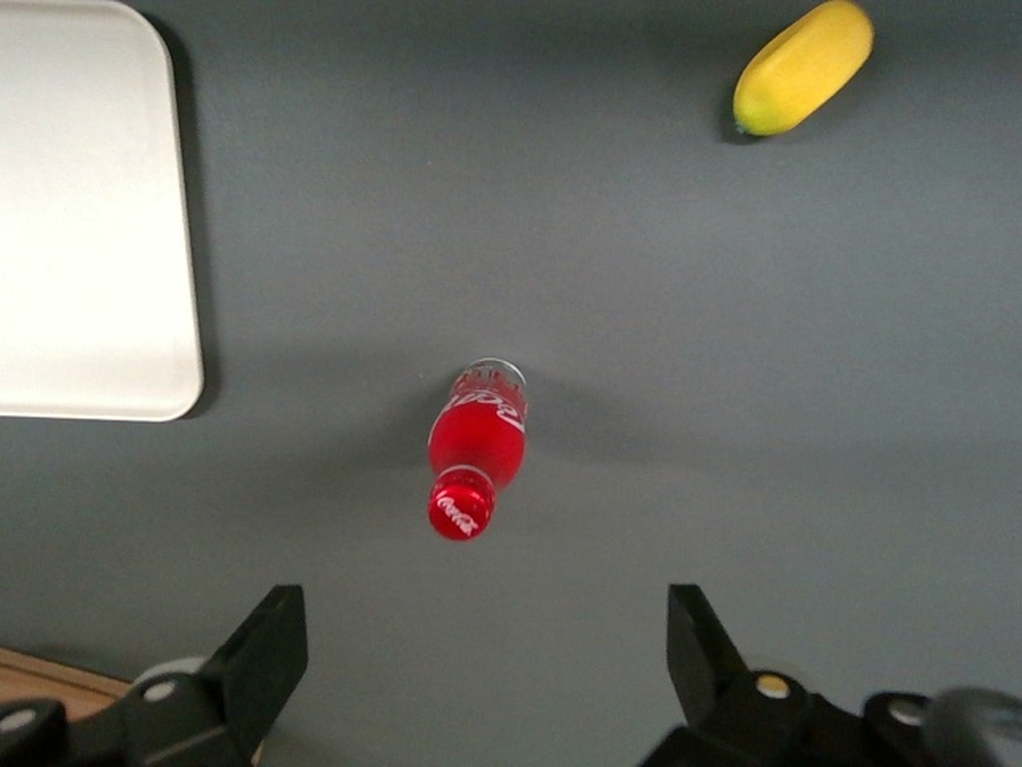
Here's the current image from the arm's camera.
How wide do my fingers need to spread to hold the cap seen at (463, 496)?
The width of the cap seen at (463, 496) is 26 millimetres.
